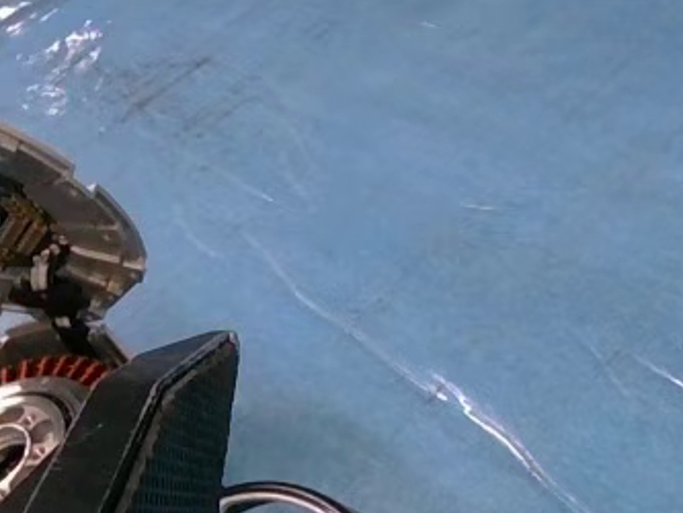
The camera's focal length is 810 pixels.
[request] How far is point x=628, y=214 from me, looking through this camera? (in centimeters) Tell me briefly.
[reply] From where the picture was taken, point x=628, y=214 is about 25.8 cm away.
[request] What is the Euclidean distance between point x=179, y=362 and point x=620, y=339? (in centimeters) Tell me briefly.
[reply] Straight-line distance, point x=179, y=362 to point x=620, y=339: 16.6 cm.
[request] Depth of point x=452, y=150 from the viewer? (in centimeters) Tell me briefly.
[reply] Point x=452, y=150 appears at a camera distance of 30.8 cm.
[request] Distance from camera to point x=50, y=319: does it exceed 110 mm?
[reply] yes
